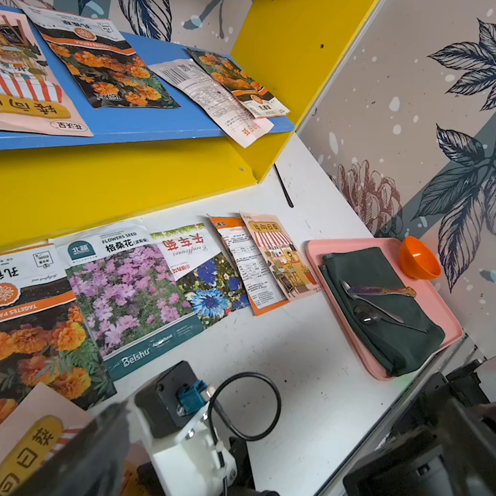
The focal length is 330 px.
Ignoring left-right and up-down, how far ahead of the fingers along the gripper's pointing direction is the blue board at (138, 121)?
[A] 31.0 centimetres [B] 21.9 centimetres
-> [A] 31.0 centimetres
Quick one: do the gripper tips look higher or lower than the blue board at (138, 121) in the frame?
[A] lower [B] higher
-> [A] lower
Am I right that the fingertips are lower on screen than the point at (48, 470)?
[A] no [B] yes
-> [A] no
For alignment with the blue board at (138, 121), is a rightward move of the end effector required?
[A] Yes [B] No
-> [B] No
